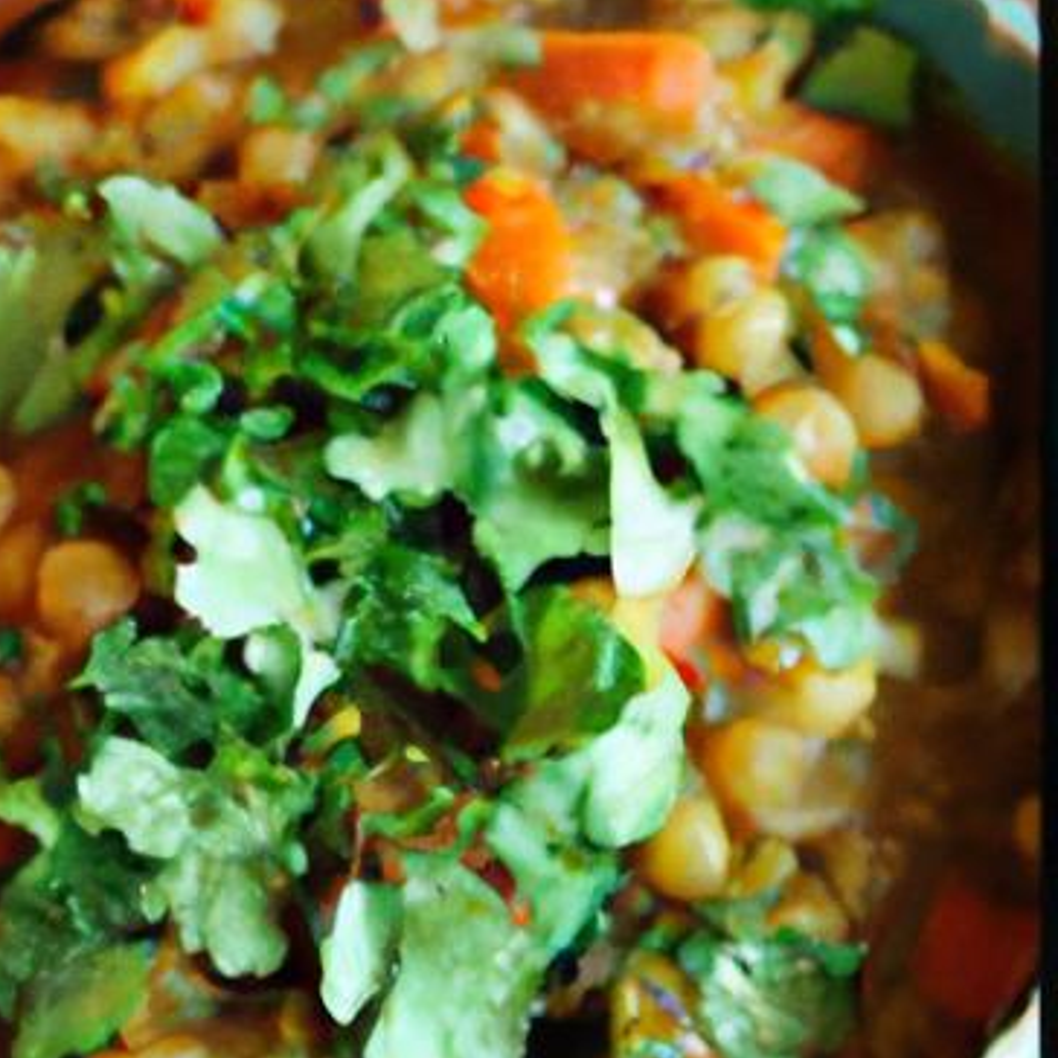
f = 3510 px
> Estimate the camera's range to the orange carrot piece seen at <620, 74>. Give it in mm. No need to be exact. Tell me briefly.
Roughly 375 millimeters from the viewpoint.
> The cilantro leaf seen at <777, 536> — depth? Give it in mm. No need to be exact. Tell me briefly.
It's roughly 352 millimeters from the lens.
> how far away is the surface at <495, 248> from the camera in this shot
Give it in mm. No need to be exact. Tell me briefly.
Roughly 358 millimeters.
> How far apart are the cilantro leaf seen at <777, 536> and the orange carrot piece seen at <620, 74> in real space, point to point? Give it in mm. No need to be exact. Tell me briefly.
I get 57 millimeters.
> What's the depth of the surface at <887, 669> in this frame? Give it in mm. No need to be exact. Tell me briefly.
Close to 358 millimeters.
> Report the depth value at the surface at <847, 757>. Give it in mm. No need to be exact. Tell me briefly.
Estimated at 354 millimeters.
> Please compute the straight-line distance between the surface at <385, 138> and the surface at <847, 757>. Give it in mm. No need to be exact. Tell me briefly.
Just about 81 millimeters.
